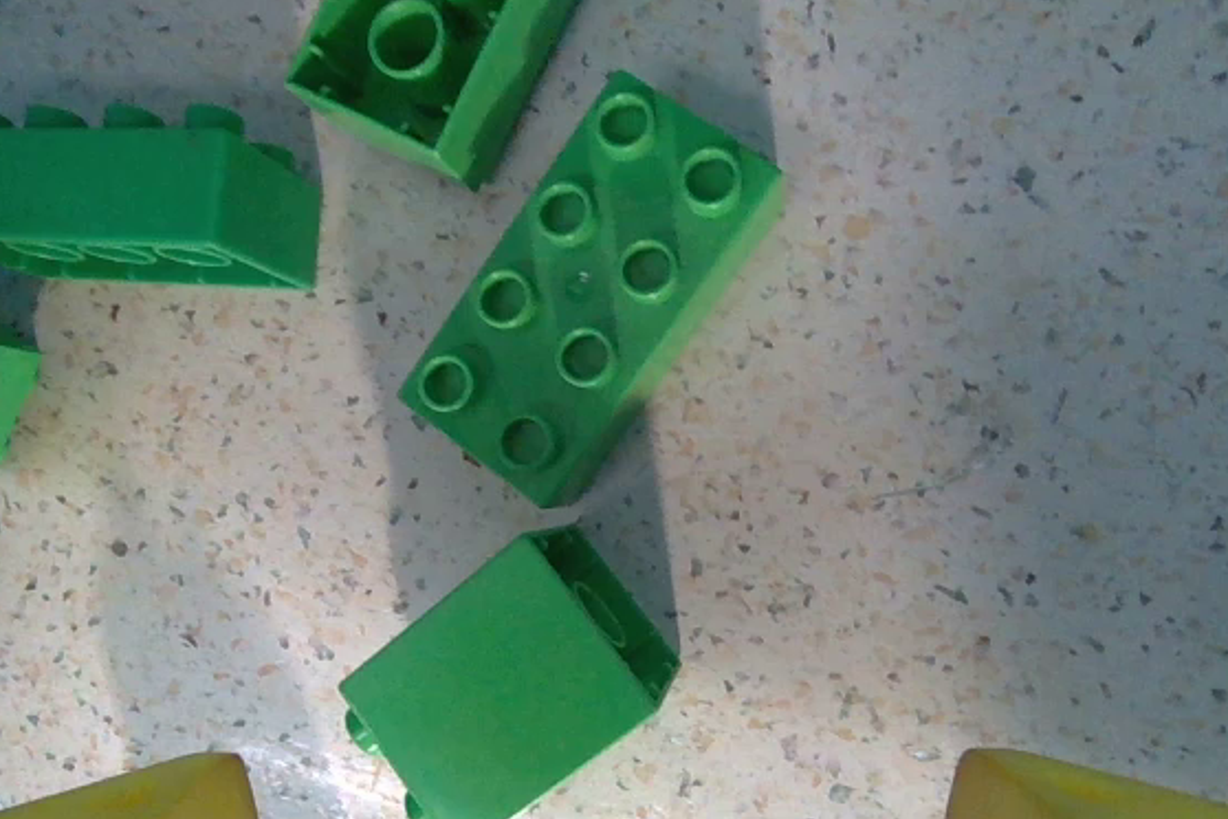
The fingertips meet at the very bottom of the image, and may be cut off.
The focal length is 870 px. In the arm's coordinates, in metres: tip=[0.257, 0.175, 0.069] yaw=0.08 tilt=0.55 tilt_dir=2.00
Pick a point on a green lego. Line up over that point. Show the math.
Green lego: pixel (535, 665)
Spot straight below the gripper: (639, 736)
Offset right in the picture ≈ -0.015 m
Offset up in the picture ≈ 0.010 m
Picture right, in the arm's axes = (cos(yaw), sin(yaw)) = (cos(0.08), sin(0.08)) = (0.997, 0.080)
Picture up, in the arm's axes = (-sin(yaw), cos(yaw)) = (-0.080, 0.997)
Move = offset right · picture right + offset up · picture up = -0.015 · (0.997, 0.080) + 0.010 · (-0.080, 0.997) = (-0.016, 0.009) m
Target = tip + move = (0.257, 0.175) + (-0.016, 0.009) = (0.241, 0.184) m
Length of the move = √((-0.016)² + 0.009²) = 0.018 m
Lined up before the move (within 0.02 m)? 0.018 < 0.02, so yes
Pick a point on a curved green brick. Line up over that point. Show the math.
Curved green brick: pixel (130, 199)
Spot straight below the gripper: (639, 736)
Offset right in the picture ≈ -0.082 m
Offset up in the picture ≈ 0.084 m
Picture right, in the arm's axes = (cos(yaw), sin(yaw)) = (cos(0.08), sin(0.08)) = (0.997, 0.080)
Picture up, in the arm's axes = (-sin(yaw), cos(yaw)) = (-0.080, 0.997)
Move = offset right · picture right + offset up · picture up = -0.082 · (0.997, 0.080) + 0.084 · (-0.080, 0.997) = (-0.088, 0.077) m
Target = tip + move = (0.257, 0.175) + (-0.088, 0.077) = (0.169, 0.252) m
Length of the move = √((-0.088)² + 0.077²) = 0.117 m
Lined up before the move (within 0.02 m)? 0.117 ≥ 0.02, so no
